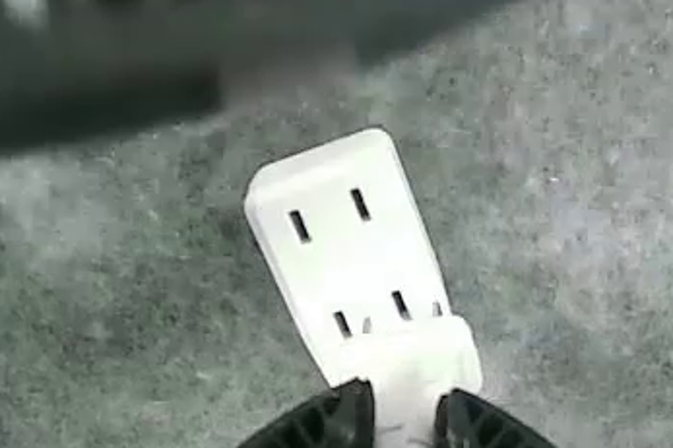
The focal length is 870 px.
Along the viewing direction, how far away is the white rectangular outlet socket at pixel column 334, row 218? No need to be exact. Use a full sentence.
The white rectangular outlet socket at pixel column 334, row 218 has a depth from the camera of 161 millimetres.
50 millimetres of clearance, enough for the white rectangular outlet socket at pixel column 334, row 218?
Yes.
